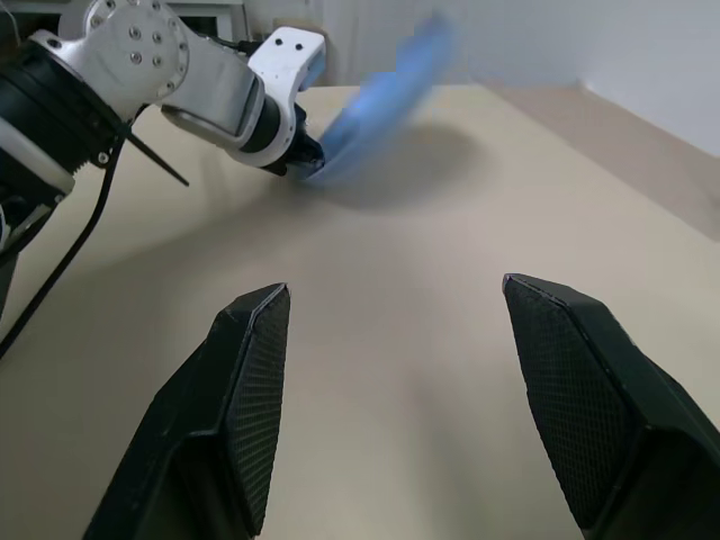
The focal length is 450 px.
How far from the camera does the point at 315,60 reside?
0.37 metres

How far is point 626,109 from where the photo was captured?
25.70 inches

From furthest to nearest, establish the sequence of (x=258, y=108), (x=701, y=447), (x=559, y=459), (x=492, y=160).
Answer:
1. (x=492, y=160)
2. (x=258, y=108)
3. (x=559, y=459)
4. (x=701, y=447)

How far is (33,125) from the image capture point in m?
0.22

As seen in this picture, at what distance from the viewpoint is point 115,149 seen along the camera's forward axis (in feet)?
0.85

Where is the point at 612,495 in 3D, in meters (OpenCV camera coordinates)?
(0.036, 0.032, 0.062)

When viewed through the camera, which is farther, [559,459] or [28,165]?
[28,165]

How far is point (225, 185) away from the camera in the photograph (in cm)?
40.3

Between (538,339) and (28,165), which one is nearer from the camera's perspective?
(538,339)

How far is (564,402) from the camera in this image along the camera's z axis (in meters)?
0.07

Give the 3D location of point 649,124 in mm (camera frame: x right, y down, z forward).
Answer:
(416, -206, 619)

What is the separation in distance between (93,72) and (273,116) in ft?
0.44

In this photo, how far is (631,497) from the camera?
0.06 m

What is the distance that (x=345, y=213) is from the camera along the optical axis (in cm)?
38.2

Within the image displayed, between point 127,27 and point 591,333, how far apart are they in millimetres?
266

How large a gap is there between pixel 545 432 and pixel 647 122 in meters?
0.71

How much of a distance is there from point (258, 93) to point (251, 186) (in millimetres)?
106

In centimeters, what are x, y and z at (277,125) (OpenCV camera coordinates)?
(-5.9, -11.2, 34.2)

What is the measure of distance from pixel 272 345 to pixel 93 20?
0.23 m

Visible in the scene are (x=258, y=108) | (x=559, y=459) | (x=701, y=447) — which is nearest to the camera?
(x=701, y=447)

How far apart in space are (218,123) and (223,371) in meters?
0.28

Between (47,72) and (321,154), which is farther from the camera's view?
(321,154)

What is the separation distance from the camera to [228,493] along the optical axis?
0.06 meters
